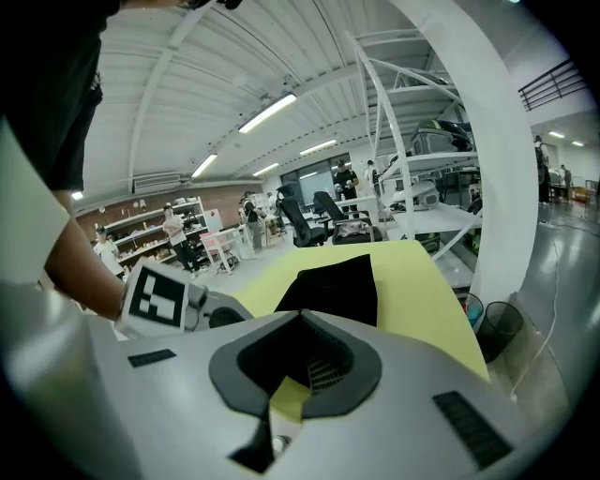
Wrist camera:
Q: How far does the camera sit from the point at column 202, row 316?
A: 0.14 m
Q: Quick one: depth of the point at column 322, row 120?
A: 3.02 m
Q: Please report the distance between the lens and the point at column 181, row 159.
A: 2.78 m
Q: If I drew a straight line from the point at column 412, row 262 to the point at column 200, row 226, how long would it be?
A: 5.06 m
